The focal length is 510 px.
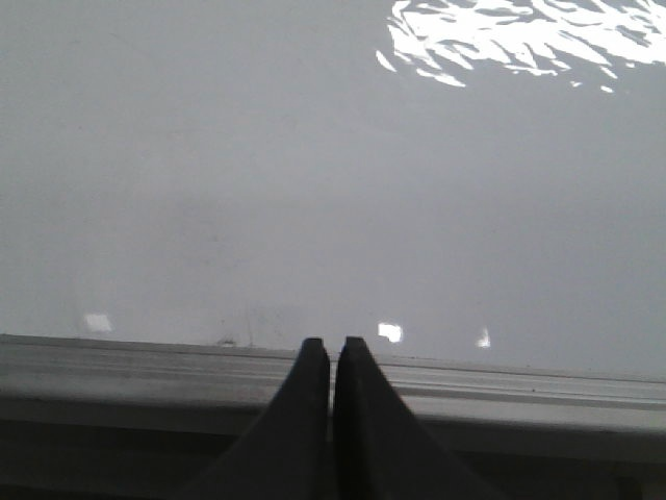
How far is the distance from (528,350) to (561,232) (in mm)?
40

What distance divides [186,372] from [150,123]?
0.085 metres

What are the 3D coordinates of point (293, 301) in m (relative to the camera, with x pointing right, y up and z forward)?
(-0.013, -0.024, 0.169)

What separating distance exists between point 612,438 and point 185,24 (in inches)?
7.63

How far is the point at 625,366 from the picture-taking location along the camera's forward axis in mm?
161

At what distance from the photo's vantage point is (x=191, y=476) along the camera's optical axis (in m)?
0.159

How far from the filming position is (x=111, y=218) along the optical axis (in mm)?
175

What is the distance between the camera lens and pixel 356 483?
0.068 metres

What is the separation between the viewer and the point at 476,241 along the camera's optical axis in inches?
6.68

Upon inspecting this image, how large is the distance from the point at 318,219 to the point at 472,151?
58mm

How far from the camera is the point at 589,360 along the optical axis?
0.530 ft

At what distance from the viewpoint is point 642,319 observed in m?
0.163

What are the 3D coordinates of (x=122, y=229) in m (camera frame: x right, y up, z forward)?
(-0.071, 0.000, 0.174)

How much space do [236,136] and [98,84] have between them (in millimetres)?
52

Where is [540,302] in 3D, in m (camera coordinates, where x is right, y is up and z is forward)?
(0.066, -0.023, 0.165)

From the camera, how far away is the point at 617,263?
166 millimetres

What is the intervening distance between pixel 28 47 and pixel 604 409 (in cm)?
22.6

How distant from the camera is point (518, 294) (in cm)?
16.6
